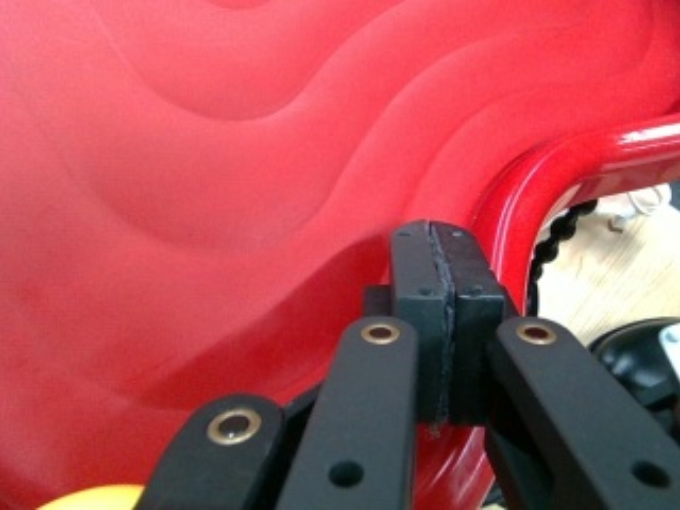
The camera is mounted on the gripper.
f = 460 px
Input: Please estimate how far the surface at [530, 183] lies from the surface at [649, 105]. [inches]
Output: Somewhere around 3 in.
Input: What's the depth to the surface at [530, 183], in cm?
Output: It's roughly 12 cm from the lens.
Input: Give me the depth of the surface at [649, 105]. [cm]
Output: About 16 cm.
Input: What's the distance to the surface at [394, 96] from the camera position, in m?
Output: Somewhere near 0.14 m.
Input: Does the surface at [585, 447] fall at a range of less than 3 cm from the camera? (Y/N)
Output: N.
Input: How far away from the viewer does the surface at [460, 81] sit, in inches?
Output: 6 in or so.
